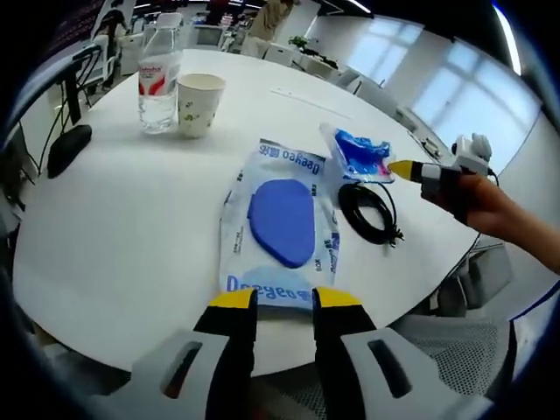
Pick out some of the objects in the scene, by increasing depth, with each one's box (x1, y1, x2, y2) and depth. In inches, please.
- blue and white plastic package: [220, 139, 340, 310], 5.8 in
- paper cup: [178, 74, 226, 138], 6.7 in
- blue plastic packet: [319, 122, 395, 183], 10.2 in
- black coiled cable: [339, 184, 404, 248], 10.3 in
- gray mesh chair: [356, 80, 397, 119], 53.0 in
- gray mesh chair: [334, 67, 360, 89], 77.5 in
- gray mesh chair: [263, 44, 293, 66], 87.5 in

